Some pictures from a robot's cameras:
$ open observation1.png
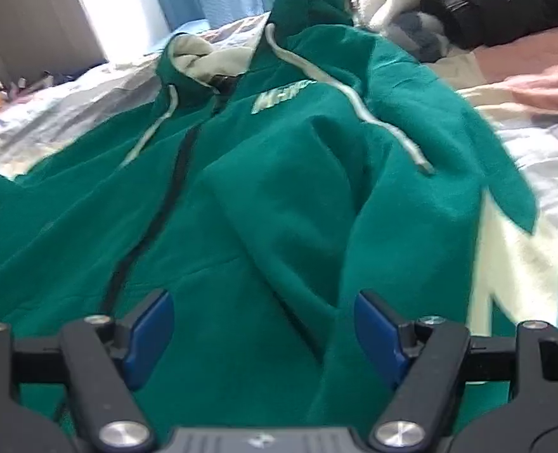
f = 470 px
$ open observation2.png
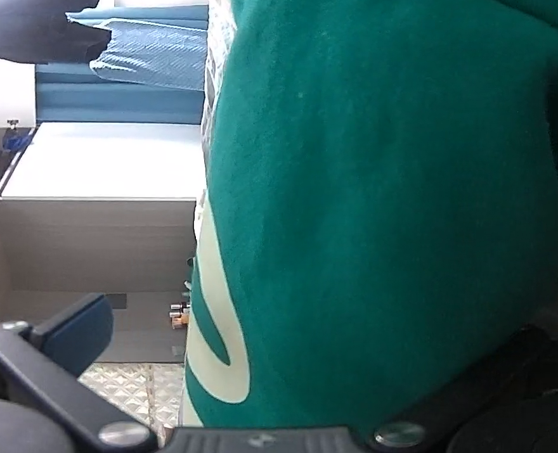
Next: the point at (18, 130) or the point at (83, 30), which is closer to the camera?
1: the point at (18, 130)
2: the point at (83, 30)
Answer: 2: the point at (83, 30)
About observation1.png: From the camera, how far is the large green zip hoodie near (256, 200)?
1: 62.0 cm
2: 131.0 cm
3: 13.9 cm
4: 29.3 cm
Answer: 4: 29.3 cm
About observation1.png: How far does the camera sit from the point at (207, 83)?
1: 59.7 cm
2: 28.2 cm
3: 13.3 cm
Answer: 1: 59.7 cm
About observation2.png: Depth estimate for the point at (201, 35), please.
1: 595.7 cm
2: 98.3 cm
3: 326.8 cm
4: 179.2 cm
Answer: 4: 179.2 cm
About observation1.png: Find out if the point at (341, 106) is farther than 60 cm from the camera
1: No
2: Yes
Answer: 1: No
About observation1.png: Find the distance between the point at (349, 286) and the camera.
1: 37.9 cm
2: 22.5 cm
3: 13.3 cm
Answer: 2: 22.5 cm
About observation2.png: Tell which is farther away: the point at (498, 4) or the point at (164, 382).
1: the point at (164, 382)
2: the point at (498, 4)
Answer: 1: the point at (164, 382)
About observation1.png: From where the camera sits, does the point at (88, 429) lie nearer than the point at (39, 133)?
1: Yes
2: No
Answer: 1: Yes
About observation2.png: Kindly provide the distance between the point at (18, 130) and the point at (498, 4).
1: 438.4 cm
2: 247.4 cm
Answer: 2: 247.4 cm
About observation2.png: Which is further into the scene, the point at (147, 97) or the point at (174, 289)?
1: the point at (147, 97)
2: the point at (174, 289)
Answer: 1: the point at (147, 97)
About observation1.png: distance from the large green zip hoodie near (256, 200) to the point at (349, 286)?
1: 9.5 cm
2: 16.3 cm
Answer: 1: 9.5 cm
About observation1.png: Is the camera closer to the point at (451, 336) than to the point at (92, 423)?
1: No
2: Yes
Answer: 1: No
